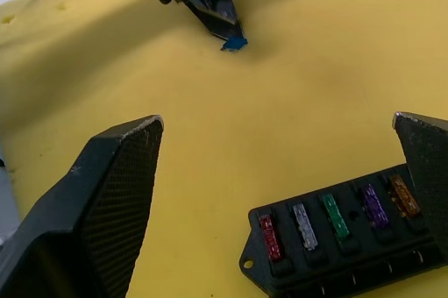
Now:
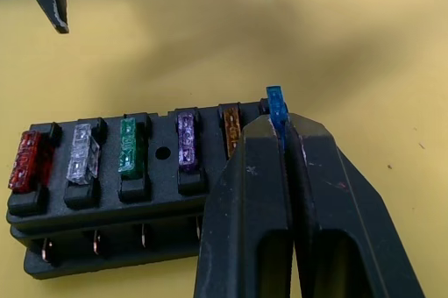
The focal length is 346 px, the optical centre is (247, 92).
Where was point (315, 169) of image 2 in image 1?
on the gripper
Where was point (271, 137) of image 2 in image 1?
on the gripper
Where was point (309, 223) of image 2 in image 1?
on the gripper
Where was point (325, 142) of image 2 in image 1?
on the gripper
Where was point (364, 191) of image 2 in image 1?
on the gripper
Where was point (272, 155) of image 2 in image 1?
on the gripper
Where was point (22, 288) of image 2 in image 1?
out of view
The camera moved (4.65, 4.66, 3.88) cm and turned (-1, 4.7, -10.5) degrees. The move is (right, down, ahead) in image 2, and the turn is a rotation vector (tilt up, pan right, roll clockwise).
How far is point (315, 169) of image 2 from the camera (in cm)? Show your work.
In image 1: it moves with the camera, so can't triangulate
Estimated depth ≈ 6.8 cm
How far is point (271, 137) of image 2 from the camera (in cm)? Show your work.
In image 1: it moves with the camera, so can't triangulate
Estimated depth ≈ 7.7 cm
